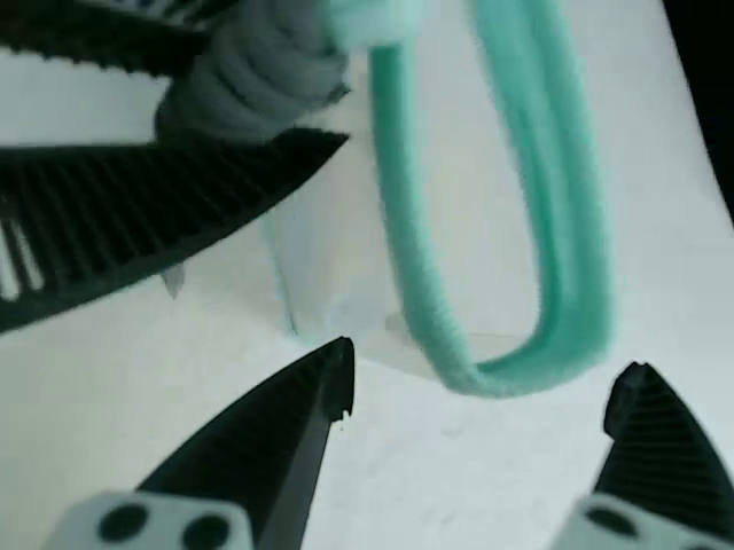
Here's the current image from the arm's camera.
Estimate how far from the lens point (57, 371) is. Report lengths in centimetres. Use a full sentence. The camera sees point (57, 371) at a depth of 24.2 centimetres.
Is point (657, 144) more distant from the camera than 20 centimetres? Yes
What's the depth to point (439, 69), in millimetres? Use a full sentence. Relative to the camera, point (439, 69) sits at a depth of 320 millimetres.
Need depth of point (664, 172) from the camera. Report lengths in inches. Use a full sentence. The camera is separated from point (664, 172) by 14.5 inches.
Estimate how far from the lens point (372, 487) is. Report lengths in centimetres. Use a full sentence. Point (372, 487) is at a depth of 28.9 centimetres.
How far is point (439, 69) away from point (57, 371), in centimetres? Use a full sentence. The distance separating point (439, 69) and point (57, 371) is roughly 26.6 centimetres.
